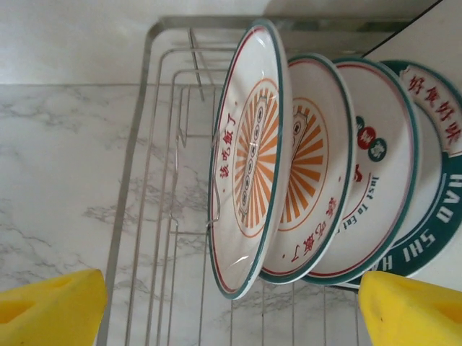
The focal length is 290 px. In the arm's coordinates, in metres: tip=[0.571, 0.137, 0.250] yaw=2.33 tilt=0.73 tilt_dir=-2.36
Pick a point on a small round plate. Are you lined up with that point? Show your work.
Small round plate: pixel (385, 169)
Going straight down, the gripper lands at: (237, 273)
Error right in the picture ≈ 0.098 m
Error up in the picture ≈ 0.066 m
Picture right, in the arm's axes = (cos(yaw), sin(yaw)) = (cos(2.33), sin(2.33)) = (-0.688, 0.725)
Picture up, in the arm's axes = (-sin(yaw), cos(yaw)) = (-0.725, -0.688)
Move = error right · picture right + error up · picture up = 0.098 · (-0.688, 0.725) + 0.066 · (-0.725, -0.688) = (-0.115, 0.026) m
Goal = tip + move = (0.571, 0.137) + (-0.115, 0.026) = (0.456, 0.163) m
Distance to move = √((-0.115)² + 0.026²) = 0.118 m
Lined up (within 0.02 m)? 0.118 ≥ 0.02, so no
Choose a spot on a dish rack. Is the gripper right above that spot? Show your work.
Dish rack: pixel (204, 41)
Going straight down, the gripper lands at: (237, 273)
Error right in the picture ≈ -0.032 m
Error up in the picture ≈ 0.221 m
Picture right, in the arm's axes = (cos(yaw), sin(yaw)) = (cos(2.33), sin(2.33)) = (-0.688, 0.725)
Picture up, in the arm's axes = (-sin(yaw), cos(yaw)) = (-0.725, -0.688)
Move = error right · picture right + error up · picture up = -0.032 · (-0.688, 0.725) + 0.221 · (-0.725, -0.688) = (-0.138, -0.175) m
Goal = tip + move = (0.571, 0.137) + (-0.138, -0.175) = (0.433, -0.038) m
Distance to move = √((-0.138)² + (-0.175)²) = 0.223 m
Lined up (within 0.02 m)? 0.223 ≥ 0.02, so no
